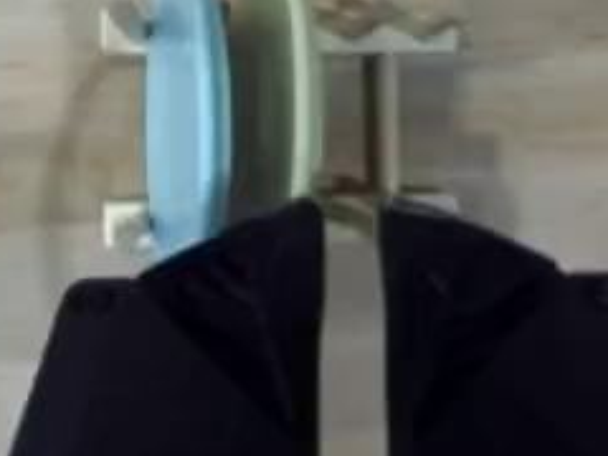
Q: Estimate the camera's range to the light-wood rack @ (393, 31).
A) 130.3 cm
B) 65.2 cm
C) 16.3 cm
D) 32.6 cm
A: D
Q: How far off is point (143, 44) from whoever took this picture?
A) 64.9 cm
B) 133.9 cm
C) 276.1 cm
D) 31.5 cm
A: D
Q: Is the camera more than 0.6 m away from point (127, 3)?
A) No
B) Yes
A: A
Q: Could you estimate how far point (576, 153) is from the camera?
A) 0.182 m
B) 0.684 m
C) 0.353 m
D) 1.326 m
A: C
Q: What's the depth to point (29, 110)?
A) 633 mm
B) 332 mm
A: B
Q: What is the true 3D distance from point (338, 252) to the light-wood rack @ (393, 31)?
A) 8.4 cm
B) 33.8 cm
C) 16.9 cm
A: A
